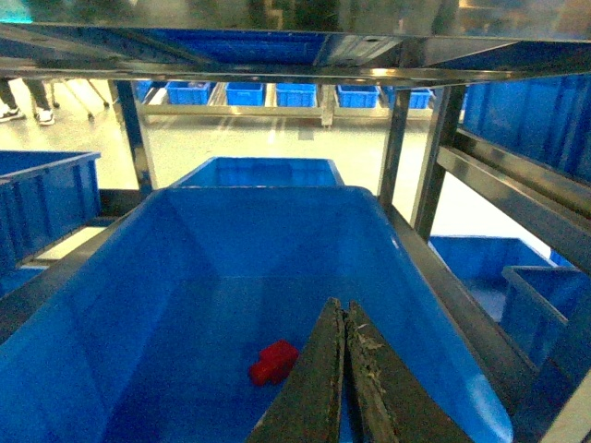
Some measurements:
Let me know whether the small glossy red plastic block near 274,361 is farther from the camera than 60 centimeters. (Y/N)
N.
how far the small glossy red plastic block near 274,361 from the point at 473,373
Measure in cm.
24.1 centimeters.
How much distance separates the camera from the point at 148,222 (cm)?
48.6 centimeters.
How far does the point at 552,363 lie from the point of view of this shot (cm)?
30.9 centimeters.
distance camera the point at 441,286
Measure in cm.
62.4 centimeters.
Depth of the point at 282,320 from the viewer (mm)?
534 millimeters.
